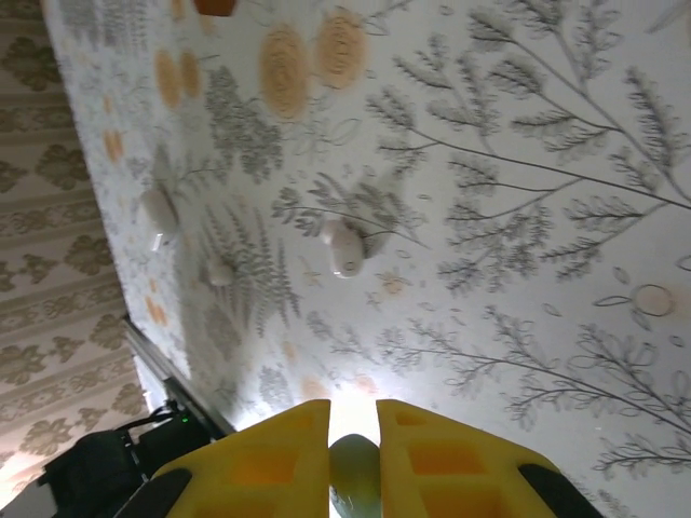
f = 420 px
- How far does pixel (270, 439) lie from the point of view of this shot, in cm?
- ~7 cm
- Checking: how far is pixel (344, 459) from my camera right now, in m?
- ~0.09 m
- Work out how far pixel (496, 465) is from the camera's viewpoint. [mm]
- ~63 mm
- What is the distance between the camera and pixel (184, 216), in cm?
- ~35 cm
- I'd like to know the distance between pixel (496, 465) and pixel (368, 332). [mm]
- ~145 mm
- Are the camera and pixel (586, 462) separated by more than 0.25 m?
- nope
